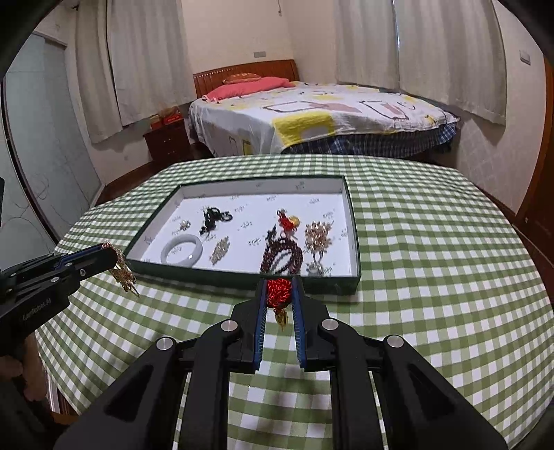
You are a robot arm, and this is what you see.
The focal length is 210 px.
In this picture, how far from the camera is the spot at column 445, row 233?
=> That's 0.258 m.
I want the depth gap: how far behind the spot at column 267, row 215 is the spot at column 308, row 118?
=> By about 0.260 m.
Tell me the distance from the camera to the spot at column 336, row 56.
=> Somewhere near 1.631 m.
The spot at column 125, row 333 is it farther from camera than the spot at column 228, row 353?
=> Yep
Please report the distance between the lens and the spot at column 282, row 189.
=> Roughly 0.375 m.
